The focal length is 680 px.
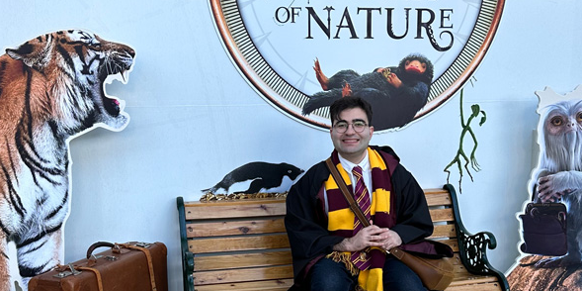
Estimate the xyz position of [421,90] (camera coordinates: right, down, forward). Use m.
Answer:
(0.73, -0.31, 3.78)

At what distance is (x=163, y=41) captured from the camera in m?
3.53

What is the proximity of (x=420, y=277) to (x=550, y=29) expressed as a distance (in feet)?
5.54

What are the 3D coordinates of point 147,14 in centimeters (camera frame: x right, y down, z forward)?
(-73, -67, 350)

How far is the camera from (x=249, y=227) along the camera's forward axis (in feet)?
11.7

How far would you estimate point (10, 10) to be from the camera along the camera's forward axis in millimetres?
3388

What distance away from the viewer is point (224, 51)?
11.8 ft

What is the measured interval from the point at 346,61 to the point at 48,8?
5.04 ft

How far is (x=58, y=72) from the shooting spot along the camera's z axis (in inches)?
133

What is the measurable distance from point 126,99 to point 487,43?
198cm

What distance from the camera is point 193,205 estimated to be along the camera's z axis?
3556 millimetres

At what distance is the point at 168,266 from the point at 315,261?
2.99ft

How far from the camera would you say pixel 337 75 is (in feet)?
12.2

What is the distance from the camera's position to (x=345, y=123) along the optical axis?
3.29 meters

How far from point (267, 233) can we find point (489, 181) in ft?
4.37

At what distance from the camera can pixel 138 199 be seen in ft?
11.8

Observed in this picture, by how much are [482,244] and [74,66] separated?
7.42ft

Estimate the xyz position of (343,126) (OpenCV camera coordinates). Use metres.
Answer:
(0.25, -0.09, 3.30)
